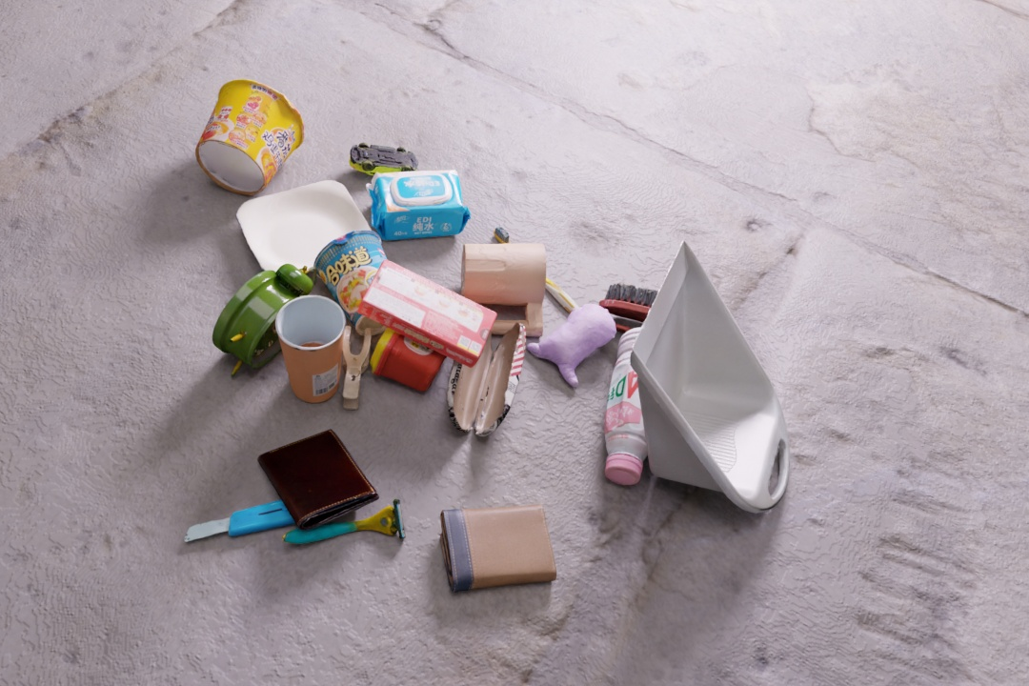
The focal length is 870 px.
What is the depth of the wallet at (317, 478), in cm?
96.9
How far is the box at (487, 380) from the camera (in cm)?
105.3
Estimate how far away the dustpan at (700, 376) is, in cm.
97.3
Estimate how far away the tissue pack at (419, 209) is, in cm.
123.1
